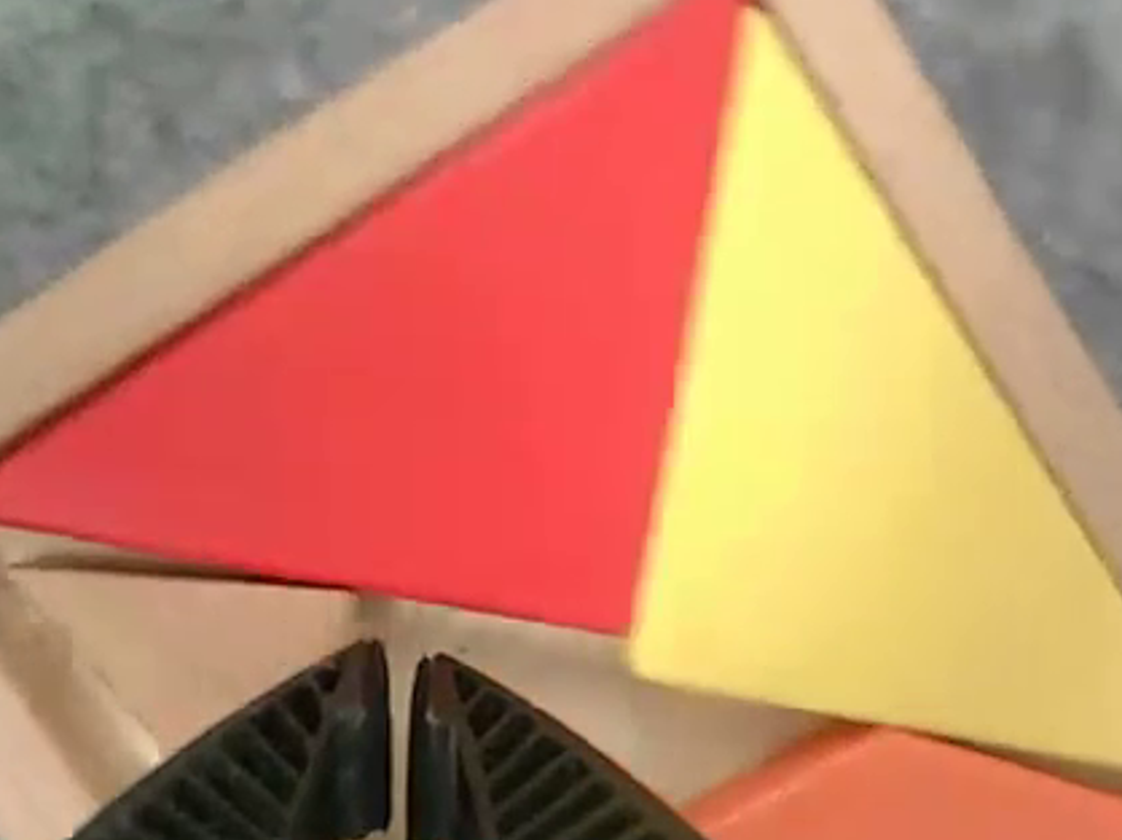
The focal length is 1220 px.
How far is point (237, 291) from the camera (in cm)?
13.4
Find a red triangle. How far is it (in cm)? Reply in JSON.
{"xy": [420, 414], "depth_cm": 13.5}
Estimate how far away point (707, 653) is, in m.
0.139
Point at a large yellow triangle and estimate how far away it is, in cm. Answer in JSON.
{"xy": [868, 554], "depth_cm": 14.0}
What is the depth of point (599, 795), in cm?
10.5
